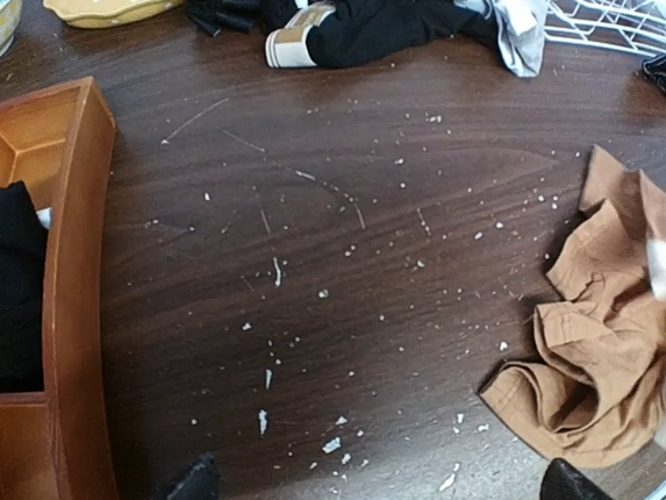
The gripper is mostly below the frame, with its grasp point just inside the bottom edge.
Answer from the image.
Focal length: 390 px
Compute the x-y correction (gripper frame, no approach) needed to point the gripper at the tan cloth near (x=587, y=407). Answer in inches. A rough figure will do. It's 5in to the right and 3in down in the gripper's frame.
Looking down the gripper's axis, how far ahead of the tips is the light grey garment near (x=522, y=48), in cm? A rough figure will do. The light grey garment near (x=522, y=48): 27cm.
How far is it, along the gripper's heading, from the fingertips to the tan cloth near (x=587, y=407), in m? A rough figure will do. Approx. 0.10m.
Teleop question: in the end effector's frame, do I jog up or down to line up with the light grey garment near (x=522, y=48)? Move up.
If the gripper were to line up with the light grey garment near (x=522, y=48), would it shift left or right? I'd say right.
